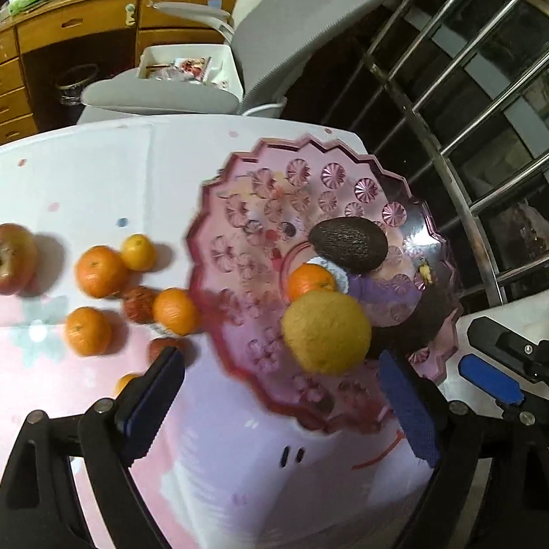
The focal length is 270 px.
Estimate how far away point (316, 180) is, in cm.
27.7
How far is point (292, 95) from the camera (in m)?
0.68
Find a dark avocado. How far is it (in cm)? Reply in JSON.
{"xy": [352, 242], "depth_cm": 24.8}
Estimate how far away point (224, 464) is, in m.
0.19
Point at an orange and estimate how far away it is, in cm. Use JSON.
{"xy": [86, 332], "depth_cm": 16.6}
